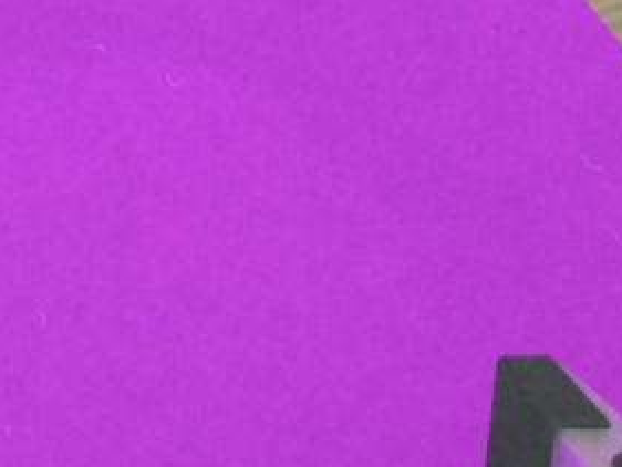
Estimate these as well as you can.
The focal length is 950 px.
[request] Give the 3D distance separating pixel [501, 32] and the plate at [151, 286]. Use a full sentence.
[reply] The distance separating pixel [501, 32] and the plate at [151, 286] is roughly 8.9 centimetres.
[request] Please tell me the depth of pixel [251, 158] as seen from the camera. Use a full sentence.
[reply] From the look of it, pixel [251, 158] is 20.9 centimetres from the camera.
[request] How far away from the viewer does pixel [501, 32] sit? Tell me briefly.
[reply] The distance from the camera to pixel [501, 32] is 19.1 centimetres.
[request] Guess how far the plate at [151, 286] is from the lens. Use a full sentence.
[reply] The photo places the plate at [151, 286] at a depth of 20.9 centimetres.
